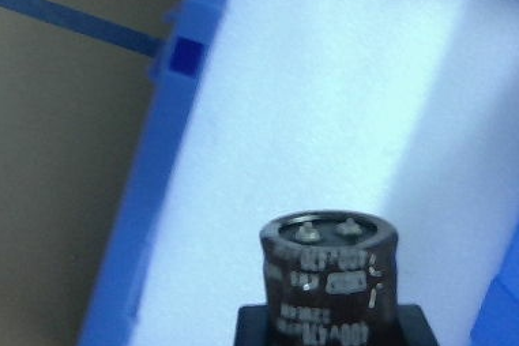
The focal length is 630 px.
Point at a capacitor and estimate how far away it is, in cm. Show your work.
Position in the image: (328, 259)
Edge pixels: (270, 323), (395, 323)
Size in pixels = 395 - 270 = 125 px
True size ~ 2.7 cm
Depth = focal length * true size / size in pixels = 630 * 2.7 / 125 = 13.6 cm
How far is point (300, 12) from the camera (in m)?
0.31
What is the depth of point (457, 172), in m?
0.33
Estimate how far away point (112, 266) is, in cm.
21.6
